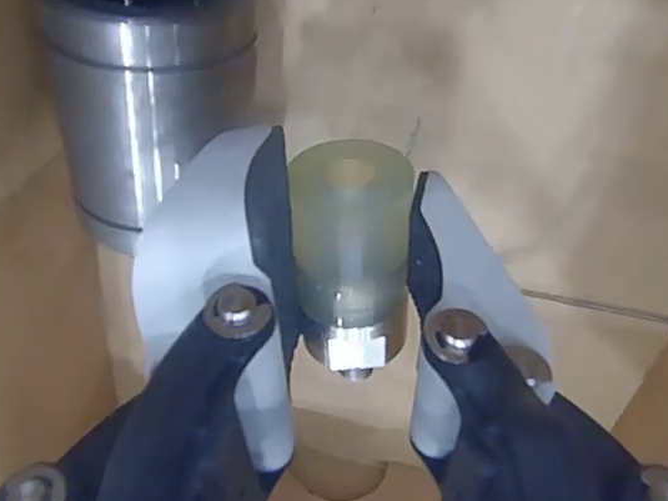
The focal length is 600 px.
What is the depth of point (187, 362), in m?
0.085
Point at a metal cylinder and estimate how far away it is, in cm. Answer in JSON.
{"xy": [150, 33], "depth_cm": 12.7}
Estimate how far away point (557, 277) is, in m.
0.214
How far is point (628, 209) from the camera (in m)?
0.195
